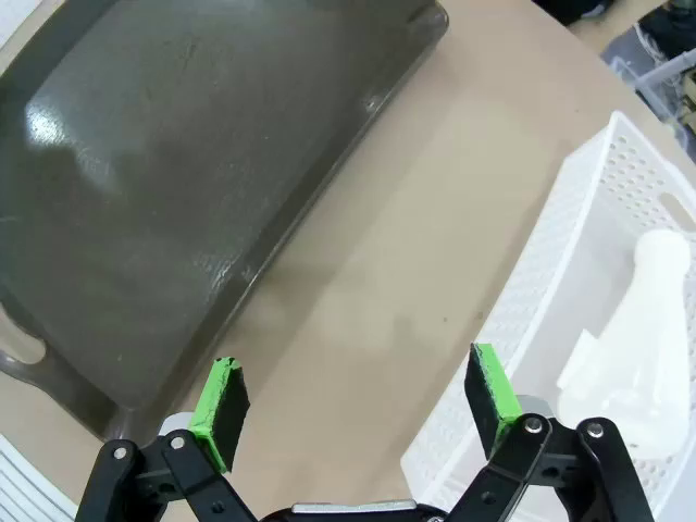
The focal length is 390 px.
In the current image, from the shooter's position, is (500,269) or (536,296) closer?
(536,296)

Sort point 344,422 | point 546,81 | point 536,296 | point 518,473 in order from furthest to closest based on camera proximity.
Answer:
point 546,81, point 344,422, point 536,296, point 518,473

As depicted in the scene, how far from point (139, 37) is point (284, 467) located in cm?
34.1

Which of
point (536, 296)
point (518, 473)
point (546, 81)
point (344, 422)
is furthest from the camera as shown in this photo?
point (546, 81)

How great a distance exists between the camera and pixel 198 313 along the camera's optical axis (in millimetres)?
240

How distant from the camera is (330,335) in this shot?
0.826ft

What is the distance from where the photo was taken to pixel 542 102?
291 mm

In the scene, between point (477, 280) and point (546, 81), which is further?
point (546, 81)

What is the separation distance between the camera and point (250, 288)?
24.6cm

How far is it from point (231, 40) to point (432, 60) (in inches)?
6.18

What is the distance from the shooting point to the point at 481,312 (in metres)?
0.268

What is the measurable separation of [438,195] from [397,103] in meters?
0.075

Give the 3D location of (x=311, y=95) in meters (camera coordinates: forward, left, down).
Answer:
(0.260, 0.027, -0.124)

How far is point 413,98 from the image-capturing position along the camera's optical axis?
27.3 centimetres

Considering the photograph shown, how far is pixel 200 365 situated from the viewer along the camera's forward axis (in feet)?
0.780

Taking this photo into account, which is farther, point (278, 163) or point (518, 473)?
point (278, 163)

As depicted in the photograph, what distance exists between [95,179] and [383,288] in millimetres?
217

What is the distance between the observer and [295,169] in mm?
255

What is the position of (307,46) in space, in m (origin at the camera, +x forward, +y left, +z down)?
(0.263, 0.032, -0.168)

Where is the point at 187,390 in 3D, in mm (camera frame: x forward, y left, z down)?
(235, 105, 79)

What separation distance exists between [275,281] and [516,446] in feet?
0.631

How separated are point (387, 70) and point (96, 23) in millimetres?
253

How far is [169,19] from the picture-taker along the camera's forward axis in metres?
0.249
